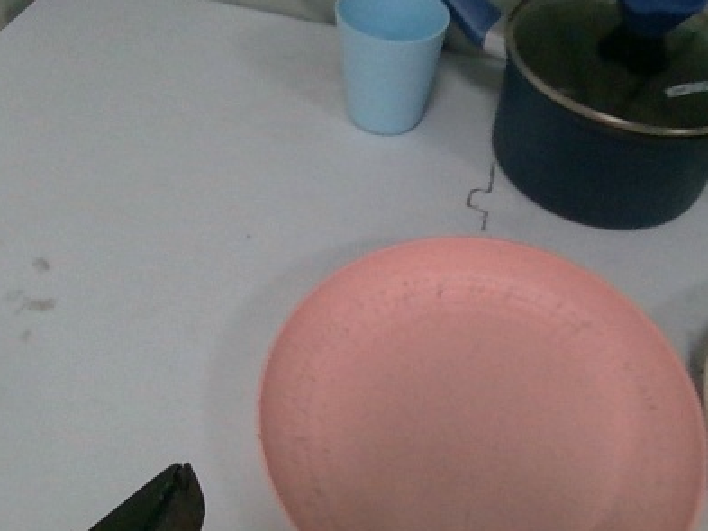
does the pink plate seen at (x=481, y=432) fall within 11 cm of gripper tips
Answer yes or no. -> No
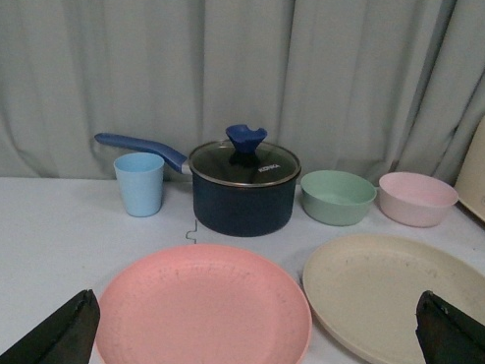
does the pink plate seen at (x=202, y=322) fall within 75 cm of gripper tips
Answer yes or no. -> Yes
